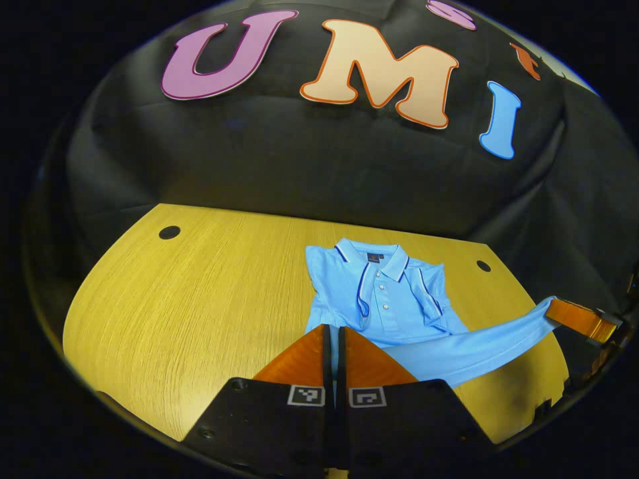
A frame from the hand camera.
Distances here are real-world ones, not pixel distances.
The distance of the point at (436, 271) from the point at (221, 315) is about 410 mm.
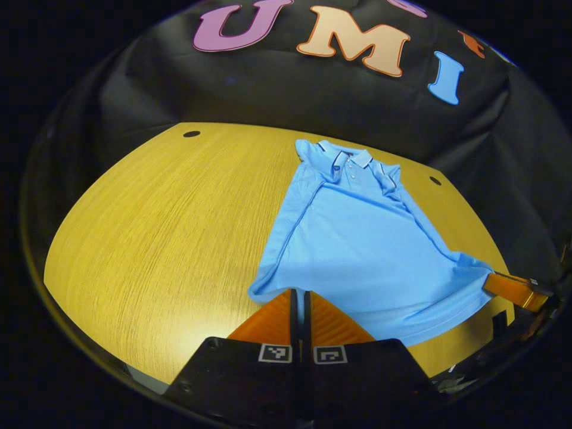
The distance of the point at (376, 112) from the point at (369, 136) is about 101 mm.
